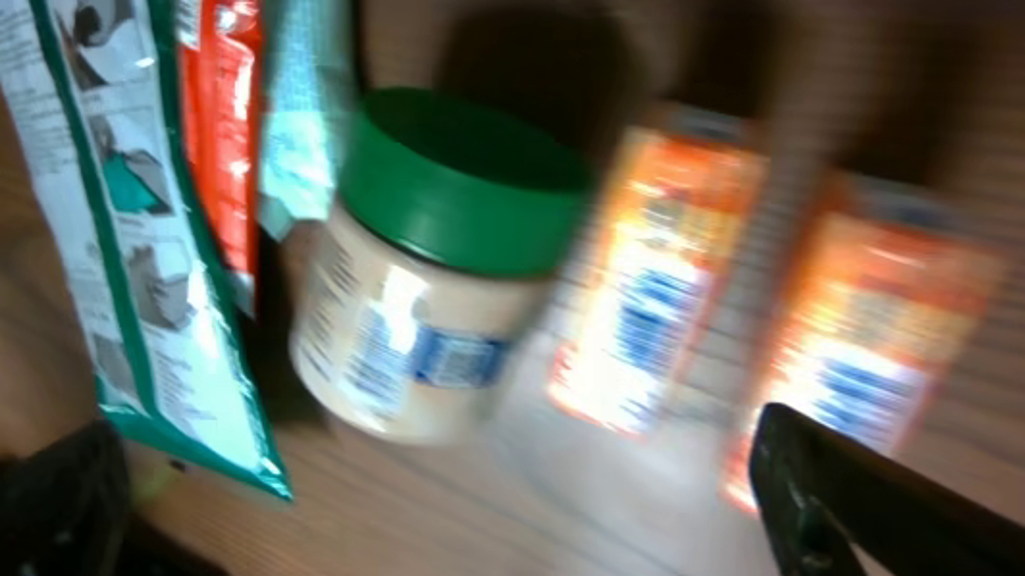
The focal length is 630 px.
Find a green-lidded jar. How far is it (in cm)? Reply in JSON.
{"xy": [463, 187], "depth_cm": 13.7}
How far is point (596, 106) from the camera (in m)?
0.182
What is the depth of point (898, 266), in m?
0.118
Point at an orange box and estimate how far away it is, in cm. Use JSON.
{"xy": [690, 168], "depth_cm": 12.7}
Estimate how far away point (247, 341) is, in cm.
27.7
